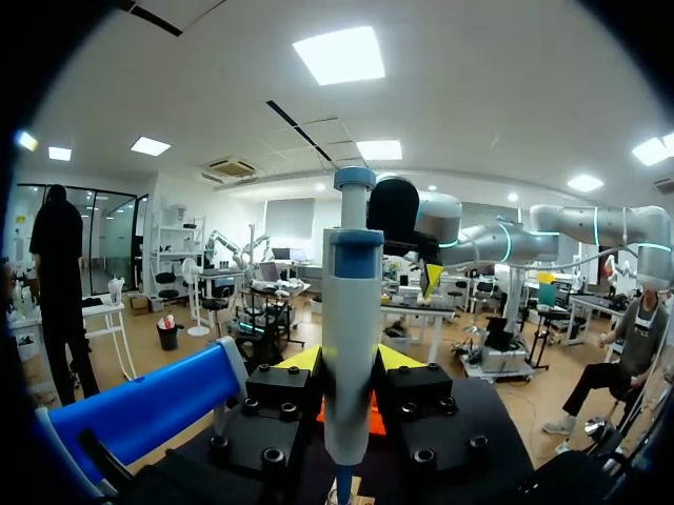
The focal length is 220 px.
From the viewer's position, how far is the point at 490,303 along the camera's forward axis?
13.644 feet

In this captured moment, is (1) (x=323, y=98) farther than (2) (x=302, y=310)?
No

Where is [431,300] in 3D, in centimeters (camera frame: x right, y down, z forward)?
(68.4, 30.2, 170.9)

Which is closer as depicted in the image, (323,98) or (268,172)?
(323,98)

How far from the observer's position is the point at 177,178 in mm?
3508

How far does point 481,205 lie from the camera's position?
14.927 feet

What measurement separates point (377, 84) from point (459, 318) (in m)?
4.030

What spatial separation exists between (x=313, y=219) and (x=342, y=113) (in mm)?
3864

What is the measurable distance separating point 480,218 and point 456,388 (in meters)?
5.140

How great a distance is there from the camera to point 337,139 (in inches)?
103.67

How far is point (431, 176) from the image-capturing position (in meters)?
3.403

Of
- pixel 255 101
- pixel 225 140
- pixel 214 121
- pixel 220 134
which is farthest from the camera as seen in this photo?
pixel 225 140

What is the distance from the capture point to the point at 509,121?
1492 mm

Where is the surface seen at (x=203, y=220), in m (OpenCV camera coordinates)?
(-3.071, -0.921, 4.030)

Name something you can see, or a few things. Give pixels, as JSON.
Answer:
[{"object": "grey-and-blue pipette", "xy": [350, 348]}]

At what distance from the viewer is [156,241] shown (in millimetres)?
3148

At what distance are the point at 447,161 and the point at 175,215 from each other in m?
4.988

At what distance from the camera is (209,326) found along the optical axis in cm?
262.7
